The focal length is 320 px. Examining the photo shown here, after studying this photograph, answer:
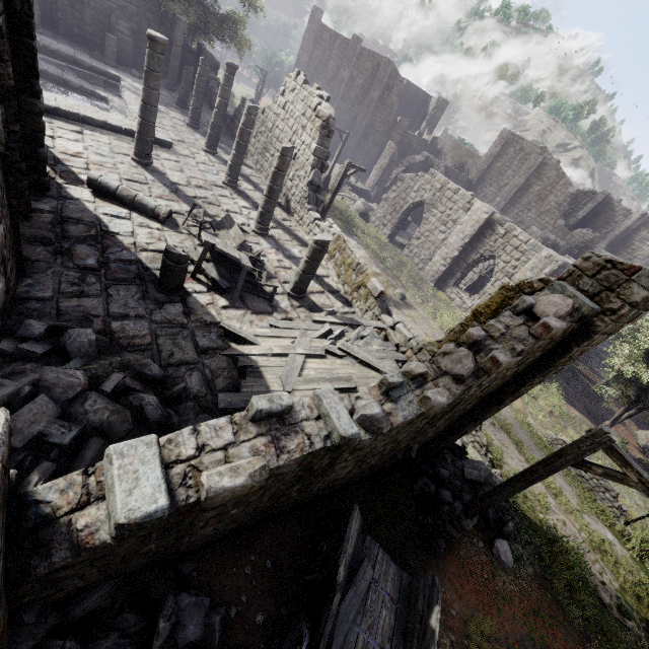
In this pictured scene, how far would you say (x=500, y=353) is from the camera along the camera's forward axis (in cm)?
558

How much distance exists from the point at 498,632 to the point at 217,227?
13.4 m

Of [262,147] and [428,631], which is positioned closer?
[428,631]

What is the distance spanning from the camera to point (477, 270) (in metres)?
25.9

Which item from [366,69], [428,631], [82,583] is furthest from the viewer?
[366,69]

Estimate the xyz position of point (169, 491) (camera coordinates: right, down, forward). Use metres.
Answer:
(-1.65, 1.78, 3.46)

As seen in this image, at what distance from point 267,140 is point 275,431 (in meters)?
16.9

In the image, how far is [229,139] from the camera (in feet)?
64.8

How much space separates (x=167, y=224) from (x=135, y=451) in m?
8.63

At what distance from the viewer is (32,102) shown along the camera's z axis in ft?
24.1

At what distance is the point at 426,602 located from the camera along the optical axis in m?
5.78

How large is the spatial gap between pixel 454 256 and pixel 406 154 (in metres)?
29.9

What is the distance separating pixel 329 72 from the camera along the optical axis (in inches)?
1521

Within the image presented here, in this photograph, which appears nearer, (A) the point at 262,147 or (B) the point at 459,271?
(A) the point at 262,147

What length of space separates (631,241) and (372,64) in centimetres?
3593

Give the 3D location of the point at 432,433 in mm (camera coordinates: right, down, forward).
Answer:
(2661, 2686, 7996)

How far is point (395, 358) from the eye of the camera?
892 centimetres

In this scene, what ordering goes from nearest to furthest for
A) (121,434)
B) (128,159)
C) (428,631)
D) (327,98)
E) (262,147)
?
(121,434) → (428,631) → (128,159) → (327,98) → (262,147)

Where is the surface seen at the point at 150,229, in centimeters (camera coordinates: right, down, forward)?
(-512, -279, 956)

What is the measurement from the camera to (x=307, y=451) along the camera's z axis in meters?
4.21

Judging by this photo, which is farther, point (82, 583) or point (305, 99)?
point (305, 99)

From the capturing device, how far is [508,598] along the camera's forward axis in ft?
25.7

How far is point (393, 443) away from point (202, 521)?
146 inches
